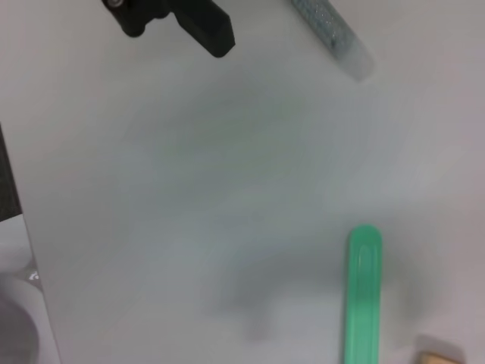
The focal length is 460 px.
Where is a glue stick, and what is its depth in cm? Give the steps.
Pixel: (331, 35)
Opposite edges: (322, 43), (347, 24)
Size in pixels = sqrt((347 - 322)^2 + (43 - 24)^2) = 31 px
True size: about 1.6 cm
Depth = focal length * true size / size in pixels = 460 * 1.6 / 31 = 23.7 cm
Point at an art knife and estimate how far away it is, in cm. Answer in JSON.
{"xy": [362, 296], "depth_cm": 22.2}
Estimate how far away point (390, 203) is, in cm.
23.1
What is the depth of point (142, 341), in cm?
23.0
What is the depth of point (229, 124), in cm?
24.4
